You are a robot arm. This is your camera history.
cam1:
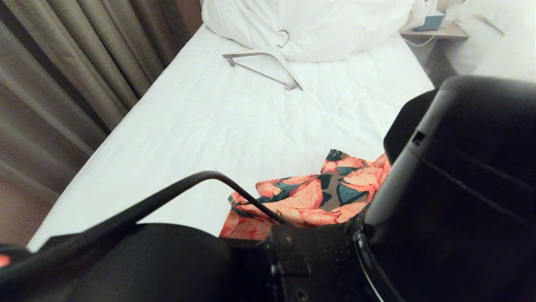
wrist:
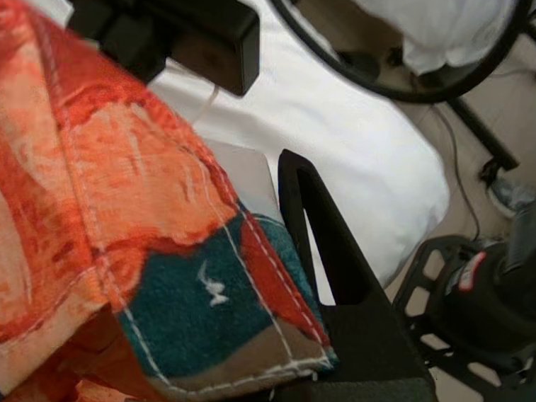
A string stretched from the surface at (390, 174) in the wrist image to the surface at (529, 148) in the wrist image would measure 1.31 m.
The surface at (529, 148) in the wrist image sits 1.59 m from the camera.
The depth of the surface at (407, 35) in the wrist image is 1.11 m.
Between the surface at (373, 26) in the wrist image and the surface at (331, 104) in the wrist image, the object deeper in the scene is the surface at (373, 26) in the wrist image.
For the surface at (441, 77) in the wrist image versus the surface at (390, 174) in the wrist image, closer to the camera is the surface at (390, 174) in the wrist image.
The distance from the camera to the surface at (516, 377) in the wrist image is 0.46 m.
